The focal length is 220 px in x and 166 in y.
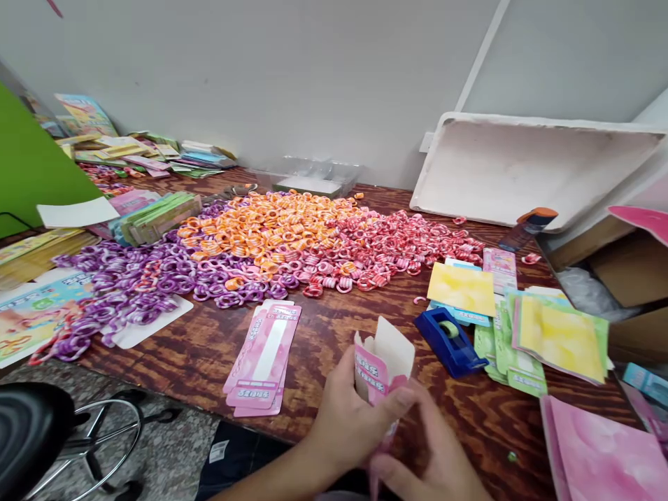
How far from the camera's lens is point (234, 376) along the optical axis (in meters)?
0.41

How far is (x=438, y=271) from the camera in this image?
0.60m

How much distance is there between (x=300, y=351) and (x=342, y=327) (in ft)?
0.36

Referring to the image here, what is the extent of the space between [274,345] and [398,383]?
1.100ft

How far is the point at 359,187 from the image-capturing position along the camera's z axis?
1152 mm

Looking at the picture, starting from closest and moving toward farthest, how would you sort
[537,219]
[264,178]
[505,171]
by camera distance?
[537,219]
[505,171]
[264,178]

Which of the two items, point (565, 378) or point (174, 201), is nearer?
point (565, 378)

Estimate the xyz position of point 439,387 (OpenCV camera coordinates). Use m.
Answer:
(0.197, 0.339, 0.394)

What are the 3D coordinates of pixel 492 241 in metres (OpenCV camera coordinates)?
(0.594, -0.046, 0.797)

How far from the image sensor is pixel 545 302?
0.53 metres

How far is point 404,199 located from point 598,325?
861 millimetres

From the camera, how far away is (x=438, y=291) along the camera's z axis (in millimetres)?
532

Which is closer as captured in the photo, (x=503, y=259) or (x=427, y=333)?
(x=427, y=333)

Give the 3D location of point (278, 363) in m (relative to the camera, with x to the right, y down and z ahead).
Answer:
(-0.105, 0.289, 0.426)

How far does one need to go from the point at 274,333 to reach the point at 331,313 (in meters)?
0.14

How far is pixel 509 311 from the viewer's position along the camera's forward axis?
0.49m

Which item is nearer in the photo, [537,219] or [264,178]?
[537,219]

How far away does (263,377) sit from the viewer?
1.334 ft

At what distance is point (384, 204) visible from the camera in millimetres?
1011

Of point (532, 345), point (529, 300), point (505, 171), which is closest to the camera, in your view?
point (532, 345)

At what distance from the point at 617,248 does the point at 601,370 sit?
494 millimetres

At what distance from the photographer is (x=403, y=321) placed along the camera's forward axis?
508 millimetres

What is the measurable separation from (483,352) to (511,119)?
834mm
